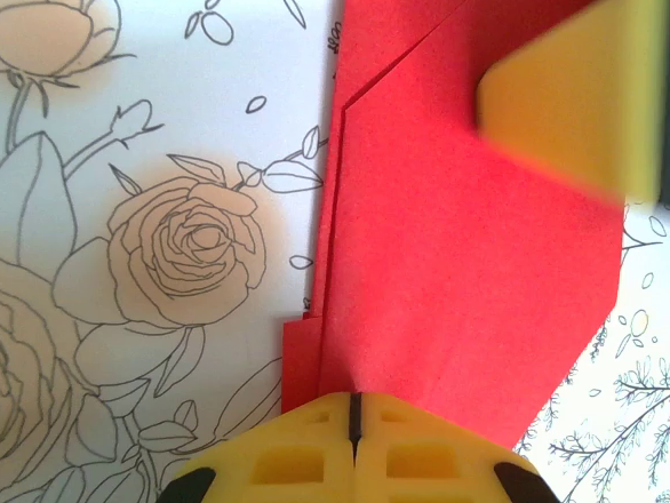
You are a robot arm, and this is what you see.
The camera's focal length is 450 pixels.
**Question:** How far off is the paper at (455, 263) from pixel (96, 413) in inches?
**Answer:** roughly 3.0 inches

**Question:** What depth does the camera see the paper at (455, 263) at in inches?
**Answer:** Estimated at 4.0 inches.

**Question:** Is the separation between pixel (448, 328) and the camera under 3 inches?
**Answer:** no

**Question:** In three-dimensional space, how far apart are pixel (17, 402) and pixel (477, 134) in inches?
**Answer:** Around 3.9 inches.

